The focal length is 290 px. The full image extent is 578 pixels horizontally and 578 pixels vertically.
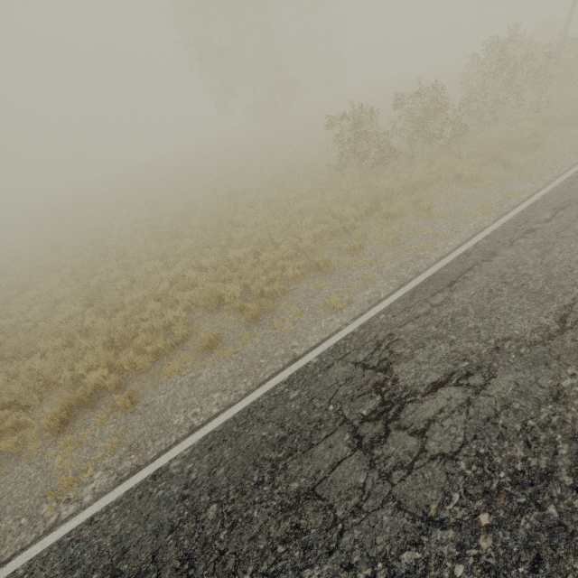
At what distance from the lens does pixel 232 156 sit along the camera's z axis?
2555cm

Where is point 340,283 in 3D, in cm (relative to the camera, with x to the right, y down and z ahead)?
(130, -15, 721)

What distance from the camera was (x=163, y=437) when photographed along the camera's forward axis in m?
5.04

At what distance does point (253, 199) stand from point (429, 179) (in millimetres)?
7490

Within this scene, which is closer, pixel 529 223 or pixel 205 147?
pixel 529 223

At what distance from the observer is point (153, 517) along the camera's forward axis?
3891mm

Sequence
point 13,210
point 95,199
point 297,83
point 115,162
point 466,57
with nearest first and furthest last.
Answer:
point 95,199 → point 297,83 → point 13,210 → point 466,57 → point 115,162

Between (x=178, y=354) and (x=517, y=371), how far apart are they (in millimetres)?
6370

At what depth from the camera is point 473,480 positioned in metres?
3.23

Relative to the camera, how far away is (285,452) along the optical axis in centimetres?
407

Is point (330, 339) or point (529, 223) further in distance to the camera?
point (529, 223)

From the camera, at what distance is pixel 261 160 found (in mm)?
21031

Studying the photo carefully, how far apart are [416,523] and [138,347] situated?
6324 mm

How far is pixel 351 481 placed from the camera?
11.6 ft

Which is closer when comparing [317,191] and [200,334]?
[200,334]

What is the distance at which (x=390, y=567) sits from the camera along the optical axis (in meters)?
2.87

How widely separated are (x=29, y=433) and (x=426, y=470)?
7278 millimetres

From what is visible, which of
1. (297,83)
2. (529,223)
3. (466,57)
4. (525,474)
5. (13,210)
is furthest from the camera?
(466,57)

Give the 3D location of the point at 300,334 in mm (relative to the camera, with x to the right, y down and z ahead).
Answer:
(241, 973, 6164)

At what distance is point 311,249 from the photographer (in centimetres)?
881

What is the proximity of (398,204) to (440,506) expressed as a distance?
7759 millimetres

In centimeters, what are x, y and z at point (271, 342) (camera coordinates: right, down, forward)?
(-38, 115, 620)

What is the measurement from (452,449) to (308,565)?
6.83ft
